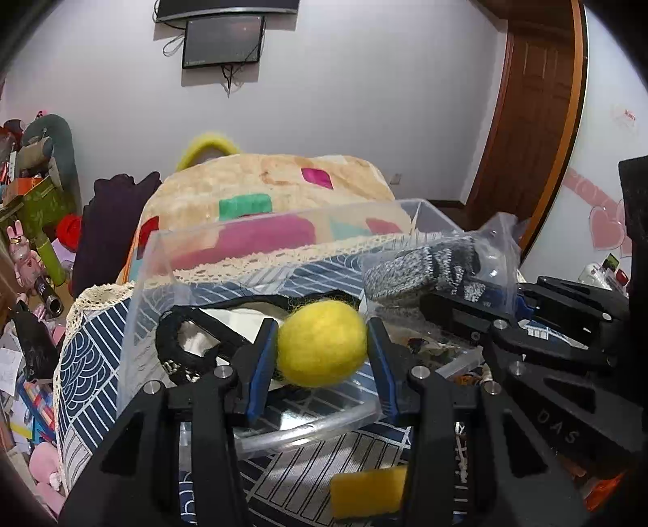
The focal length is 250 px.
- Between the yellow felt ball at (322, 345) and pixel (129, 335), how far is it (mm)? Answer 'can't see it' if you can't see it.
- 100 mm
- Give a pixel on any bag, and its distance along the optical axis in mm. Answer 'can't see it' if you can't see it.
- (425, 264), 124 mm
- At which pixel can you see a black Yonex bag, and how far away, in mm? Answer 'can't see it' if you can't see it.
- can't see it
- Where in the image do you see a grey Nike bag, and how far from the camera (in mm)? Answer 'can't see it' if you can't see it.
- can't see it
